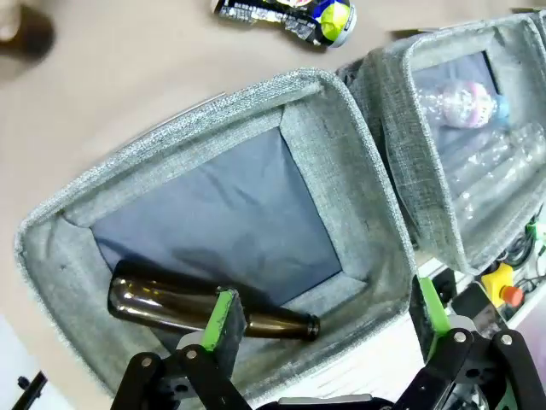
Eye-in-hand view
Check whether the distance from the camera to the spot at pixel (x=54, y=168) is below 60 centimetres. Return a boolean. true
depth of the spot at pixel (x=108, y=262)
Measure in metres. roughly 0.287 metres
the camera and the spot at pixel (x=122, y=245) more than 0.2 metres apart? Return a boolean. true
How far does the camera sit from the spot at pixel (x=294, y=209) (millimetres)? roughly 318 millimetres
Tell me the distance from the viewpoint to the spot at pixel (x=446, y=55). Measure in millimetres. roughly 353 millimetres
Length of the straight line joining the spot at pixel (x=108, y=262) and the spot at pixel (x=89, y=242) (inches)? roughly 1.2 inches
